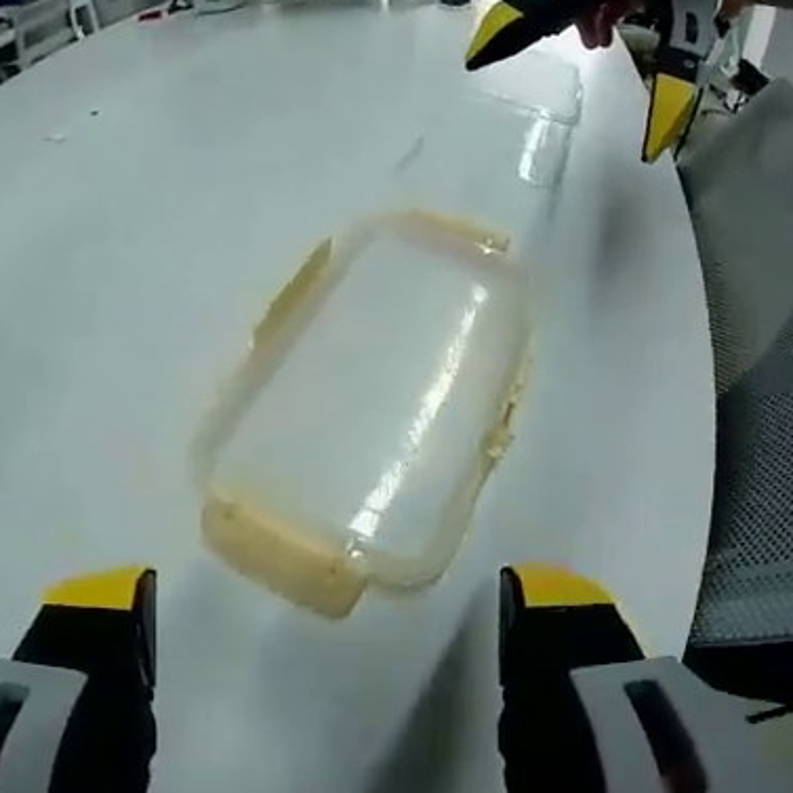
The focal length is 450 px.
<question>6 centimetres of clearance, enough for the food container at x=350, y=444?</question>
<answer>No.</answer>
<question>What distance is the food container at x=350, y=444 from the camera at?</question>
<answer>Roughly 16.9 centimetres.</answer>
